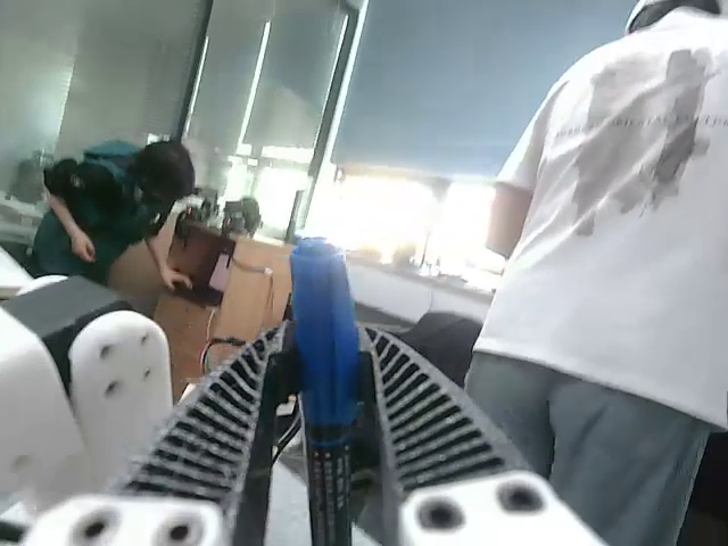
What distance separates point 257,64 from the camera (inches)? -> 119.6 in
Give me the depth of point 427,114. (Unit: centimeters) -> 254.5 cm
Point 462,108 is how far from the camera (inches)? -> 95.5 in
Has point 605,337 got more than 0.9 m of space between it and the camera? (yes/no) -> no
